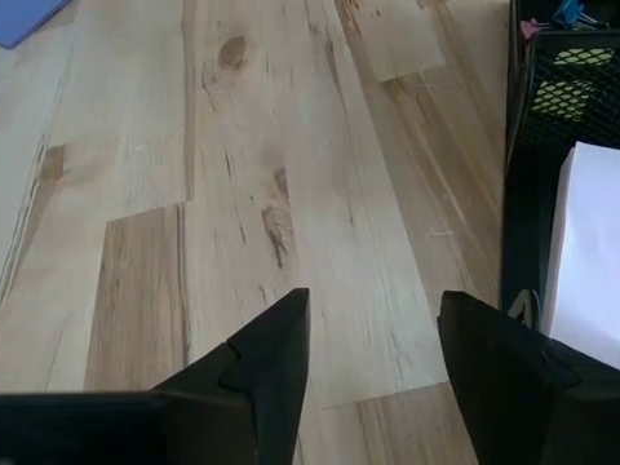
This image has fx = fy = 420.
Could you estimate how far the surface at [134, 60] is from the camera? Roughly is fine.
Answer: The surface at [134, 60] lies at roughly 27cm from the camera.
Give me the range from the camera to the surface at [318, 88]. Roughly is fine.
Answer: In camera coordinates, the surface at [318, 88] has a depth of 22cm.
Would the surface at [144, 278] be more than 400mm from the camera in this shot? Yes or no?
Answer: No.
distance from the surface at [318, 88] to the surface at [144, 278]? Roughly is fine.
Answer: The distance separating the surface at [318, 88] and the surface at [144, 278] is roughly 12cm.
